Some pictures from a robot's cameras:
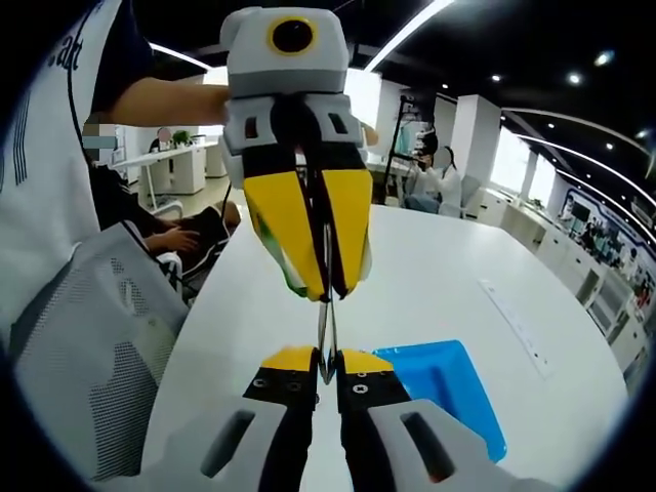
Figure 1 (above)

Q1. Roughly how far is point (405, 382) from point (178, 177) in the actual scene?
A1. 143.8in

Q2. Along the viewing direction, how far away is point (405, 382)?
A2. 8.5in

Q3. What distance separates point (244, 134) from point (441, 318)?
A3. 14.6in

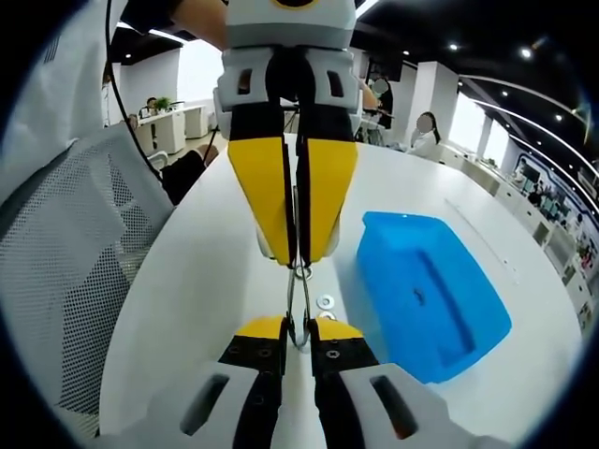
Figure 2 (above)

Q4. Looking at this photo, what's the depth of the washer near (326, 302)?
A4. 6.5in

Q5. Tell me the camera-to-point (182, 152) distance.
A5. 105.4in

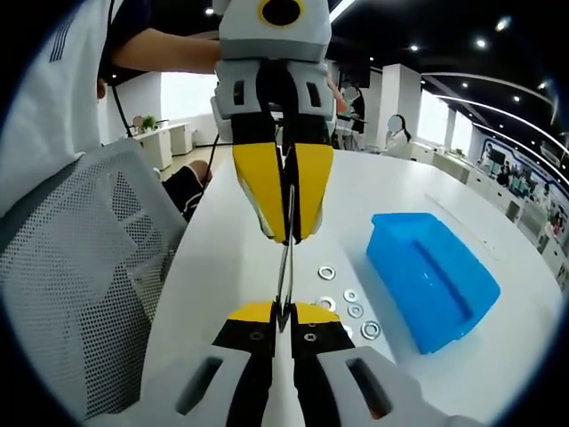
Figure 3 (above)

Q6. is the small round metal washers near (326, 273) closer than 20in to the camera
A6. Yes

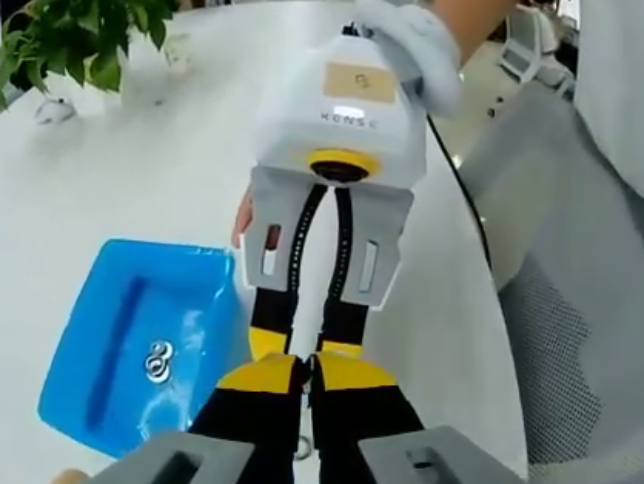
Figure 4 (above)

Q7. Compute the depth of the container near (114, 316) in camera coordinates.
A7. 9.4in

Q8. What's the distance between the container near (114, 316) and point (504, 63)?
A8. 98.0in

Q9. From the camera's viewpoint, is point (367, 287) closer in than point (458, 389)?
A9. Yes

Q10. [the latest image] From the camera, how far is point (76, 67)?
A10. 13.5in

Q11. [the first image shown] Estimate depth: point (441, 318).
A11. 12.7in

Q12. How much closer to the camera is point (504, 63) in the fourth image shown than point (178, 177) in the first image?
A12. 33.7in

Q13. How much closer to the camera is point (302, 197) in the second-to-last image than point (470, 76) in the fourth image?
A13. 99.3in

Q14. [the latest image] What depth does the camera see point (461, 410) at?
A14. 8.3in

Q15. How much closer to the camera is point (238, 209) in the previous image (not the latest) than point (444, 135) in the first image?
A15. 132.9in

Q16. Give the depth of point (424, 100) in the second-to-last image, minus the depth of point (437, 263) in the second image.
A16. 115.7in

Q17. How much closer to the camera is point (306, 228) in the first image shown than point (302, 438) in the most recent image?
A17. 4.9in

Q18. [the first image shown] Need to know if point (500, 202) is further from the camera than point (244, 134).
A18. Yes

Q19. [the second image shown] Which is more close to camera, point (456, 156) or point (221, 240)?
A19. Point (221, 240)

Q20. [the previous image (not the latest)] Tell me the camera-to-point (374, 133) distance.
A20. 158.4in

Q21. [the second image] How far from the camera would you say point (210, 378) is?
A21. 1.8in

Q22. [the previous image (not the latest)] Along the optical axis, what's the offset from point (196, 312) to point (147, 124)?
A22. 91.5in

